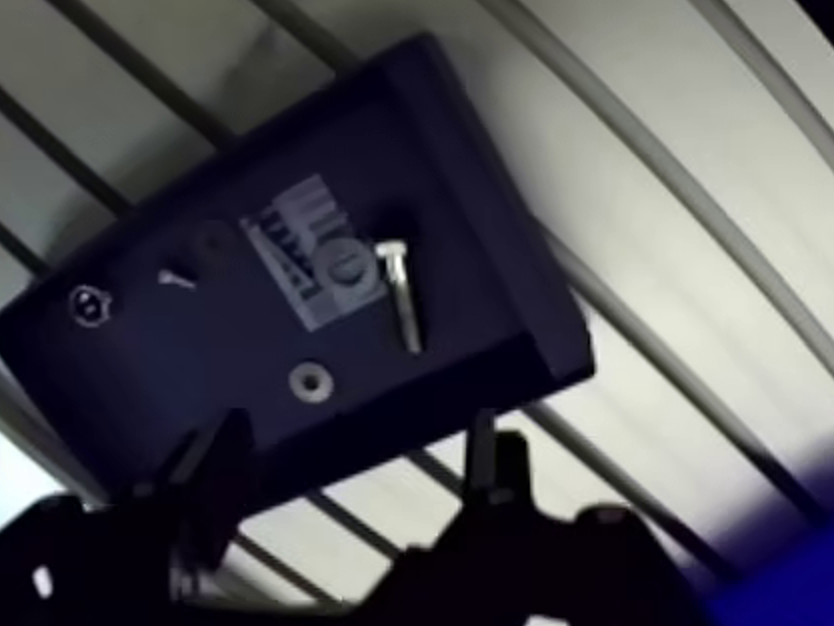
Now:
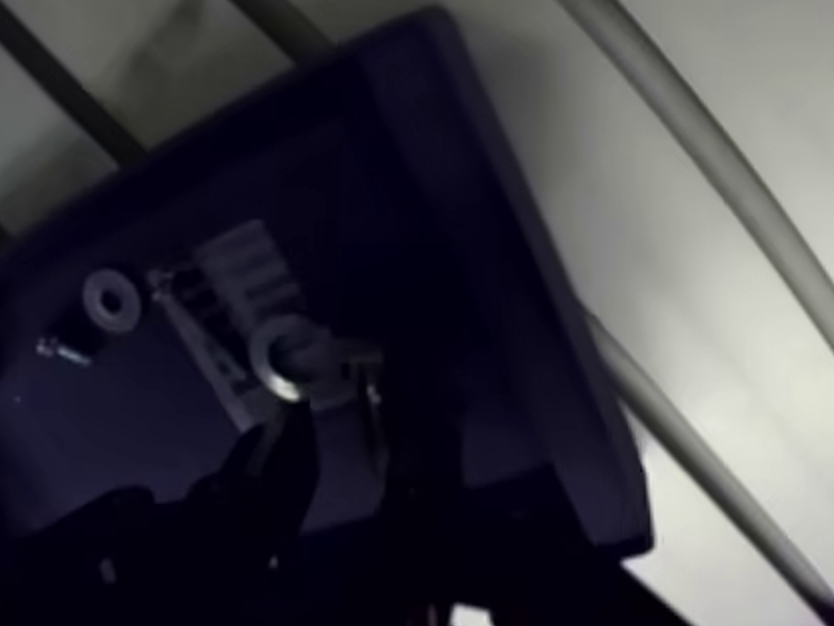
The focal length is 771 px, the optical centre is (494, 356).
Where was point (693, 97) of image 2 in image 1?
[593, 75]
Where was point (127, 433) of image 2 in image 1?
[221, 342]
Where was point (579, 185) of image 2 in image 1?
[524, 138]
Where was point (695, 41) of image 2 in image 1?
[589, 39]
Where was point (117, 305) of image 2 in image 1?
[215, 243]
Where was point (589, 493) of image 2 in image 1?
[548, 336]
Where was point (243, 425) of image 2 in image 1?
[308, 324]
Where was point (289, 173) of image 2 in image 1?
[338, 143]
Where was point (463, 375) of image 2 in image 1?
[459, 270]
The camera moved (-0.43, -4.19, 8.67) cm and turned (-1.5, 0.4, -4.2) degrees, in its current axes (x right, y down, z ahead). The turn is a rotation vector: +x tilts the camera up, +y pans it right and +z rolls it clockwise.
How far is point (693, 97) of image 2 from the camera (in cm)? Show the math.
Match in image 1: (593, 75)
Lens distortion: too large to triangulate
Depth by eye ≈ 15.6 cm
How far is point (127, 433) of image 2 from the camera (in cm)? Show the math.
Match in image 1: (221, 342)
Lens distortion: too large to triangulate
Depth by eye ≈ 19.6 cm
